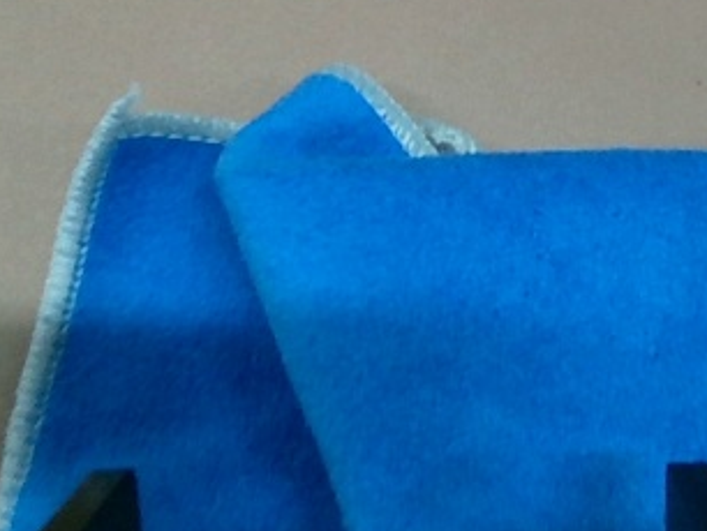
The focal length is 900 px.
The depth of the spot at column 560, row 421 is 6.6 inches.
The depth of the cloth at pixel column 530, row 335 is 6.6 inches.
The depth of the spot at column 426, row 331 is 6.4 inches.
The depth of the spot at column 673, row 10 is 8.7 inches.
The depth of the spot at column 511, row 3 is 8.6 inches.
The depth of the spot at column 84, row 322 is 8.0 inches.
